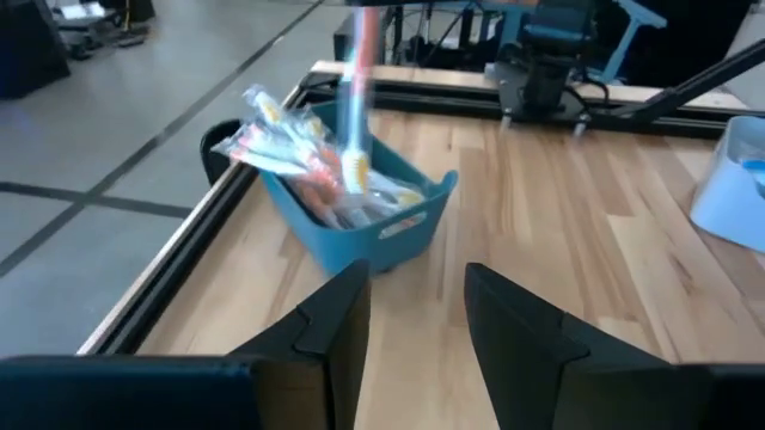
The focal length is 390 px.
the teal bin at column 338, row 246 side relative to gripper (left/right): left
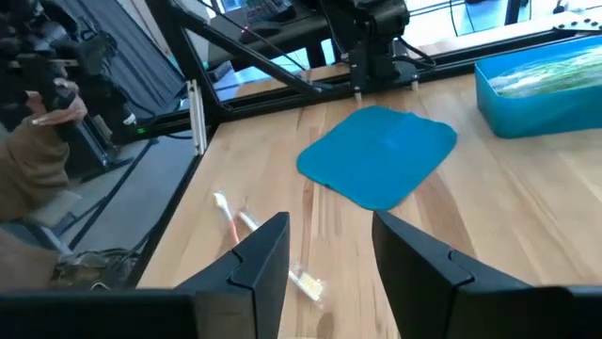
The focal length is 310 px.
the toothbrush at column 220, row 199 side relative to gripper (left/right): left
